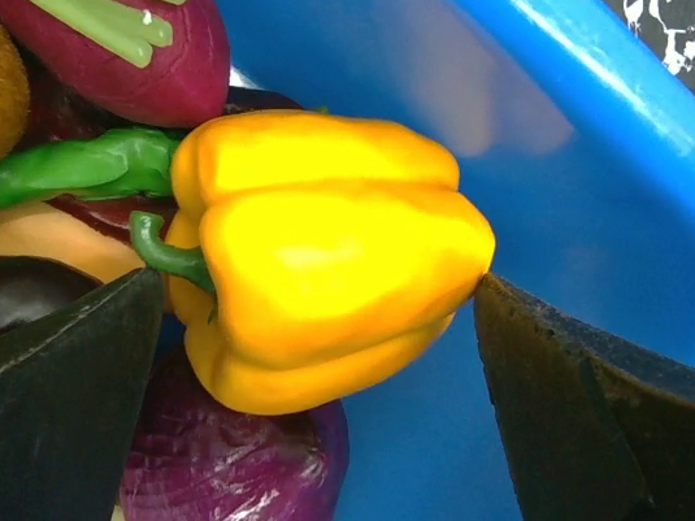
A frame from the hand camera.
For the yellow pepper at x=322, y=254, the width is 0.080 m.
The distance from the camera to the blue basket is 0.105 m.
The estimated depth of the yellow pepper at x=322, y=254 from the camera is 0.117 m.
